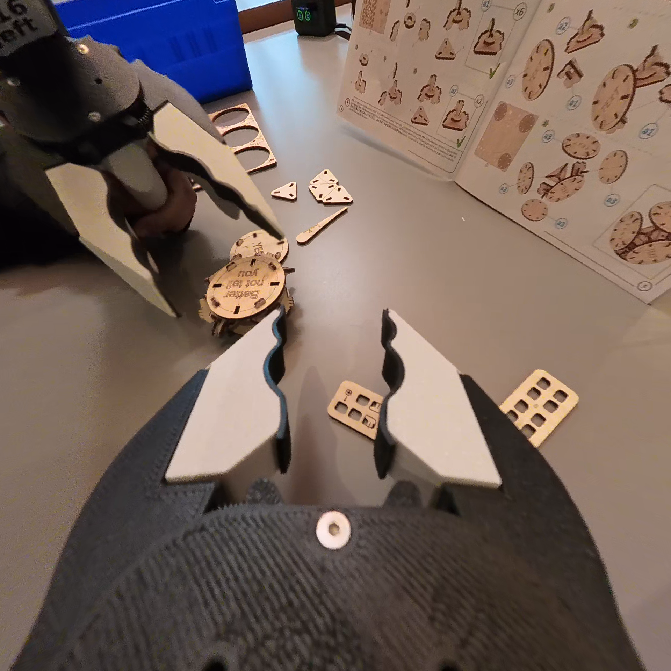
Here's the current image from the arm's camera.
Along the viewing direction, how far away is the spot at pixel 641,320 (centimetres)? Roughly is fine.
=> 18 centimetres
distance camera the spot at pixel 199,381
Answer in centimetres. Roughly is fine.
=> 9 centimetres
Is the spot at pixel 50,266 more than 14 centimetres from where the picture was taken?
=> yep
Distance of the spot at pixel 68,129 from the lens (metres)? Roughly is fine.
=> 0.16 metres
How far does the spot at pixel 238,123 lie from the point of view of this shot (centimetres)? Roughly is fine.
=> 38 centimetres
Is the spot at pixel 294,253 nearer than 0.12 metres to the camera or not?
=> nope
